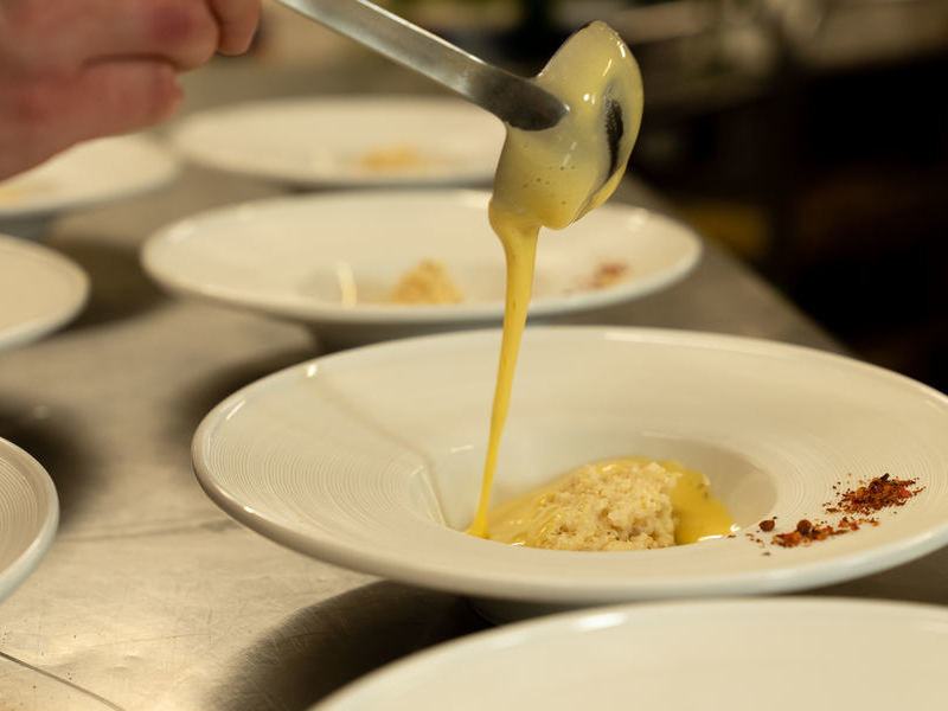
**Along whichever side is longest, how long is the white plate at <389, 247> (m)? Leave out the unit.**
0.273

**Which of the food mound at <597, 510> and the white plate at <389, 247> is at the greater distance from the camera?**
white plate

**how long the food mound at <597, 510> in real life
I need it in m. Leave out the unit.**
0.062

